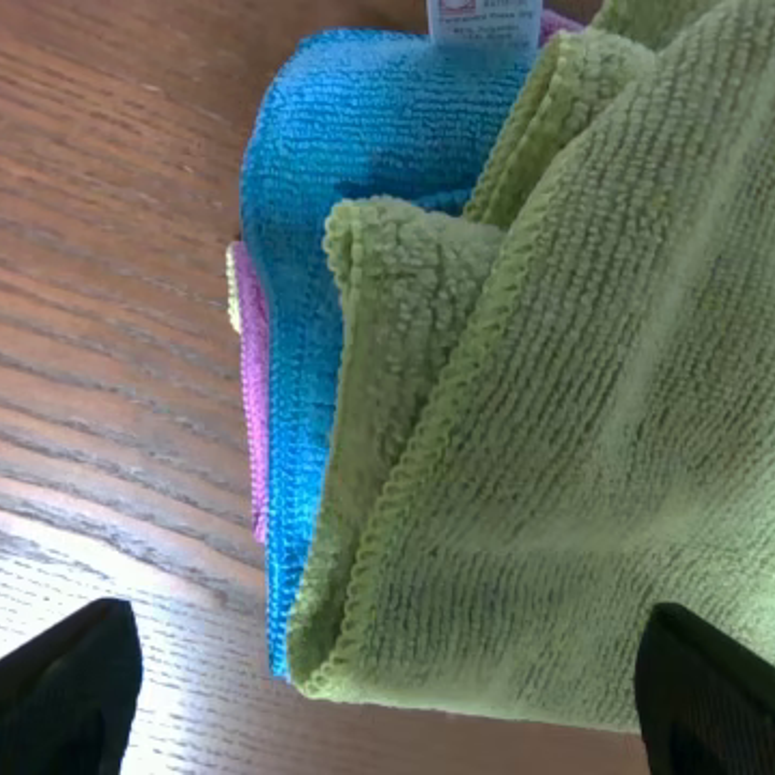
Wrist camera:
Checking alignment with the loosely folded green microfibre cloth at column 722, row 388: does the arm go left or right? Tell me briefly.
Right, that's it.
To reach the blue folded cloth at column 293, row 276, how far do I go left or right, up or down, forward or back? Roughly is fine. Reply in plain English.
To get to the blue folded cloth at column 293, row 276: 2 centimeters to the left, 3 centimeters up and 6 centimeters forward.
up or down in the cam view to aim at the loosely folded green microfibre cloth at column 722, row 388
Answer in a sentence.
Head up to aim at the loosely folded green microfibre cloth at column 722, row 388.
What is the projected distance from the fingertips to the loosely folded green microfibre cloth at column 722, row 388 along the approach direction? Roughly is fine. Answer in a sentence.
The loosely folded green microfibre cloth at column 722, row 388 is 3 centimeters ahead.
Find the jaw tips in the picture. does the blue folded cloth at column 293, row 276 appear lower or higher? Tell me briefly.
In the picture, the blue folded cloth at column 293, row 276 appears higher than the jaw tips.
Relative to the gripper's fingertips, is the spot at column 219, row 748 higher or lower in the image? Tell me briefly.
In the image, the spot at column 219, row 748 appears lower than the gripper's fingertips.
